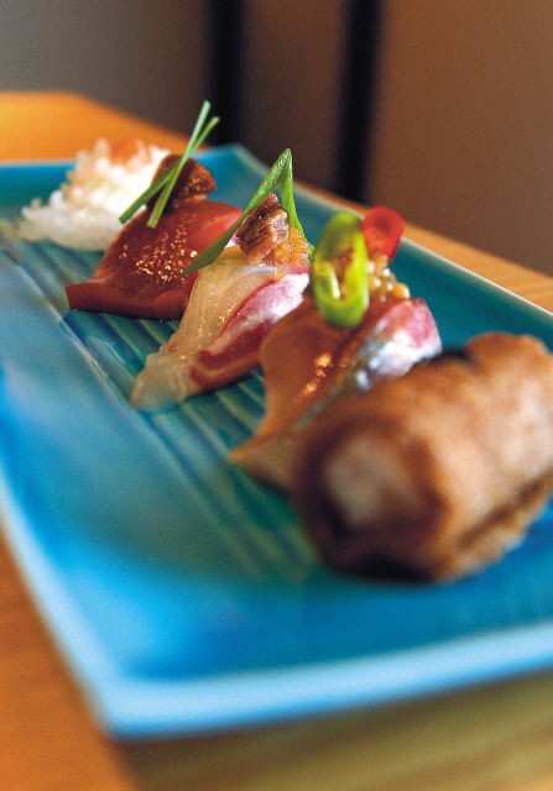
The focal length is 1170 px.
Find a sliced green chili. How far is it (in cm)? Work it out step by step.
Pixel: (340, 271)
Edge pixels: (340, 326), (342, 211)
Apparent size = sqrt((342 - 340)^2 + (326 - 211)^2) = 115 px
Actual size: about 2.2 cm
Depth = focal length * actual size / apparent size = 1170 * 2.2 / 115 = 22.4 cm
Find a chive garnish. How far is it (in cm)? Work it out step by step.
Pixel: (257, 199)
Edge pixels: (182, 274), (291, 174)
Apparent size = sqrt((291 - 182)^2 + (274 - 174)^2) = 148 px
Actual size: about 3.4 cm
Depth = focal length * actual size / apparent size = 1170 * 3.4 / 148 = 26.9 cm
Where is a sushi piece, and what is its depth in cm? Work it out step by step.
Pixel: (230, 313)
Edge pixels: (154, 409), (292, 229)
Apparent size = sqrt((292 - 154)^2 + (409 - 229)^2) = 227 px
Actual size: about 5.2 cm
Depth = focal length * actual size / apparent size = 1170 * 5.2 / 227 = 26.8 cm
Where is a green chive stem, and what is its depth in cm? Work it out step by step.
Pixel: (172, 172)
Edge pixels: (125, 221), (210, 105)
Apparent size = sqrt((210 - 125)^2 + (221 - 105)^2) = 144 px
Actual size: about 3.7 cm
Depth = focal length * actual size / apparent size = 1170 * 3.7 / 144 = 30.1 cm
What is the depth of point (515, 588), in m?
0.190
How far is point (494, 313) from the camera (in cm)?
26.9
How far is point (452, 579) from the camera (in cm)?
18.9
